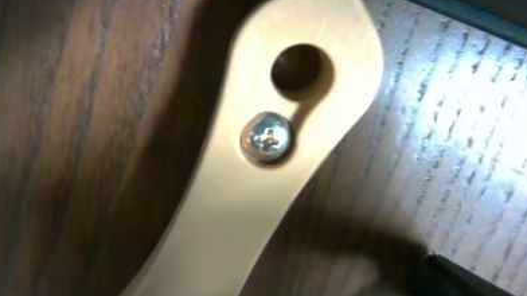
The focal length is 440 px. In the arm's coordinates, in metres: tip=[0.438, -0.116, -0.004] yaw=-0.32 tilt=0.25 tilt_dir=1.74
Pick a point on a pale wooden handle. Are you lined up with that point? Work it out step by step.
Pale wooden handle: at (257, 187)
Spot straight below the gripper: (200, 274)
Offset right in the image: about 0.011 m
Offset up in the image: about 0.024 m
Image right, in the arm's axes = (cos(yaw), sin(yaw)) = (cos(-0.32), sin(-0.32)) = (0.949, -0.315)
Image up, in the arm's axes = (-sin(yaw), cos(yaw)) = (0.315, 0.949)
Move = offset right * image right + offset up * image up = 0.011 * (0.949, -0.315) + 0.024 * (0.315, 0.949) = (0.018, 0.019) m
Goal = tip + move = (0.438, -0.116) + (0.018, 0.019) = (0.456, -0.097) m
Length of the move = sqrt(0.018^2 + 0.019^2) = 0.026 m
Lined up (within 0.02 m)? 0.026 >= 0.02, so no
